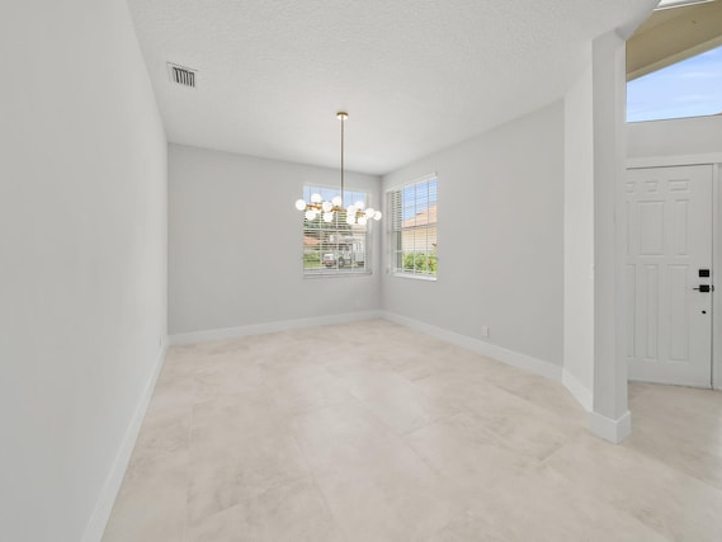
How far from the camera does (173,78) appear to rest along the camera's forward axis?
2.74 metres

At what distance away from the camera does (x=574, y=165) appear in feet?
8.81

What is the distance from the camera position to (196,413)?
248 cm

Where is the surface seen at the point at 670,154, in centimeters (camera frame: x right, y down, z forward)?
(296, -111, 280)

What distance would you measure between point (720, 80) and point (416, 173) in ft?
11.0

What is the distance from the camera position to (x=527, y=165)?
328 cm

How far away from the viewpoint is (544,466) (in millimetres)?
1787

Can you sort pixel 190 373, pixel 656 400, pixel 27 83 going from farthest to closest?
pixel 190 373, pixel 656 400, pixel 27 83

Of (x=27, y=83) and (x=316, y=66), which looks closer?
(x=27, y=83)

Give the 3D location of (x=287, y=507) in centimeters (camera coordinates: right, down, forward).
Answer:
(-37, 120, 155)

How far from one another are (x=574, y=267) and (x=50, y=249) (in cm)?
344

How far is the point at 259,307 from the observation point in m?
4.92

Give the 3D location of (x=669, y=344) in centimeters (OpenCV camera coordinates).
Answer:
(299, 72, 283)

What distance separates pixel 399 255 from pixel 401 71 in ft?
11.5

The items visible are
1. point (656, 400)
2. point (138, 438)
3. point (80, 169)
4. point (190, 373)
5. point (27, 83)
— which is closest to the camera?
point (27, 83)

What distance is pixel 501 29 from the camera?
2.10m

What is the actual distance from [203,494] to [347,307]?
4133 millimetres

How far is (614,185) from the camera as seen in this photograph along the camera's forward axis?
2064mm

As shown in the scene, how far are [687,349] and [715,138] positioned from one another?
1976 millimetres

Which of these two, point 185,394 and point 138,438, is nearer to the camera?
point 138,438

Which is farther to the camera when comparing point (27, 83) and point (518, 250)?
point (518, 250)

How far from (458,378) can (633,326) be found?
1827mm

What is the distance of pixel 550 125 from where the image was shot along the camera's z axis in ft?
10.0
